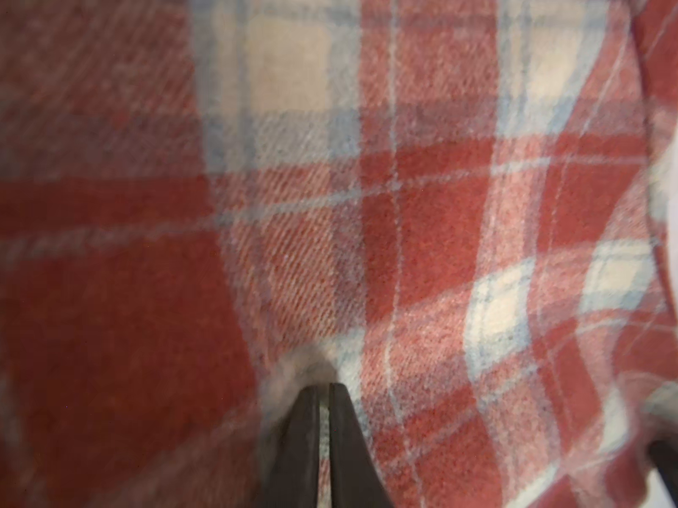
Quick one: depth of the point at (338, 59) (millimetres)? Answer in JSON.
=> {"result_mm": 69}
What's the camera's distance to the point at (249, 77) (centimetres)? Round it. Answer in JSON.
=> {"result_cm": 6}
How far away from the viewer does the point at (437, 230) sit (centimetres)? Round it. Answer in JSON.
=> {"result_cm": 10}
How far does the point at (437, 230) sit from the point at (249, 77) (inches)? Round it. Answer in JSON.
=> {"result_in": 3}
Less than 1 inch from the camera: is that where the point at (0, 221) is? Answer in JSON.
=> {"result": false}
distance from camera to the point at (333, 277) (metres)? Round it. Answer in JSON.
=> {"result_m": 0.09}
